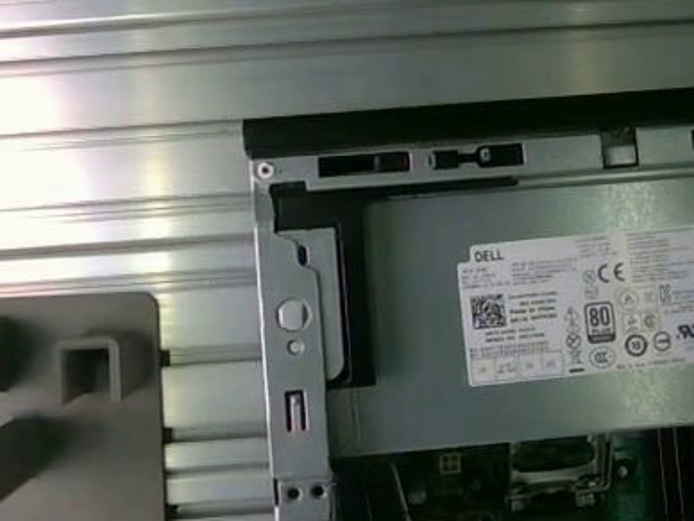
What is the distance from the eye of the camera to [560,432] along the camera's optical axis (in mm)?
219

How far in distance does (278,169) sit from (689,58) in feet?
0.939

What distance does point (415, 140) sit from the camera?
207mm

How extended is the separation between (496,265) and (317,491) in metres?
0.084

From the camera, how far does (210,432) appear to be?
14.51 inches

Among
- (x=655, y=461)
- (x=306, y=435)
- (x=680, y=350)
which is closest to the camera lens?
(x=306, y=435)

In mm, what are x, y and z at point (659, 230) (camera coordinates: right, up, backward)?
(96, 10, -220)

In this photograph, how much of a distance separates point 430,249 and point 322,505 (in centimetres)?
8.0

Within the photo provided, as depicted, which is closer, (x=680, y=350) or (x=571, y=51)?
(x=680, y=350)

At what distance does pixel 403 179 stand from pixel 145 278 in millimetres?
204

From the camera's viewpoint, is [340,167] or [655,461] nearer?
[340,167]

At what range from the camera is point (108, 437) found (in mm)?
361

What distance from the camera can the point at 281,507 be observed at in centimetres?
19.8

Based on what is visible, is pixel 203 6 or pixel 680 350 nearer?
pixel 680 350

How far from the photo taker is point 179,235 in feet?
1.206

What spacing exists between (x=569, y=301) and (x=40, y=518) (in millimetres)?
290

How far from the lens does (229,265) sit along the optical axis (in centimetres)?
36.9

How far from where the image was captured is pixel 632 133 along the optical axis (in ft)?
0.690

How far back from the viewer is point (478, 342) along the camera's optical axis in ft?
0.713

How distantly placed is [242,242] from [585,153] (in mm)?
204

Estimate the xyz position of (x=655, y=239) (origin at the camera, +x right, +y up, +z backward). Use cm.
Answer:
(9.4, 0.7, -22.0)

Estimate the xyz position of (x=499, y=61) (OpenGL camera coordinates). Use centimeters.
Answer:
(8.2, 10.7, -37.8)

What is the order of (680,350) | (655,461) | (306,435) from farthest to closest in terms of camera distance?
(655,461)
(680,350)
(306,435)
